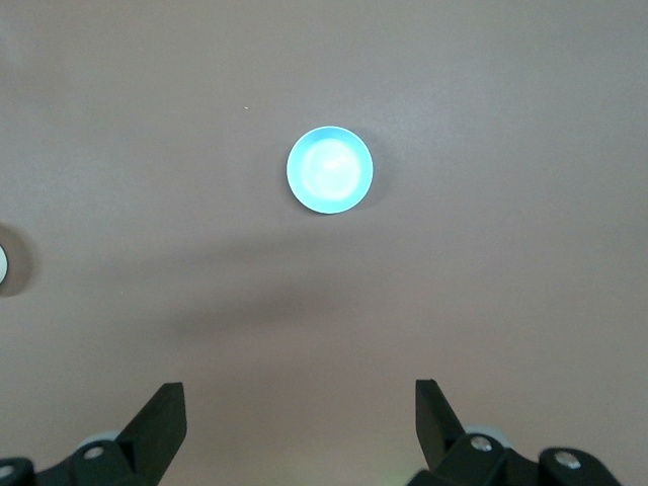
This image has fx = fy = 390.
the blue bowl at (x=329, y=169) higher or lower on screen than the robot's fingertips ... higher
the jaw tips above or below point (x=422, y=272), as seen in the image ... below
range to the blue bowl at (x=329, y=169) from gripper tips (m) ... 0.450
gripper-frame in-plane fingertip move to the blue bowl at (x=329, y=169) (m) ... 0.019 to the right, 0.121 up
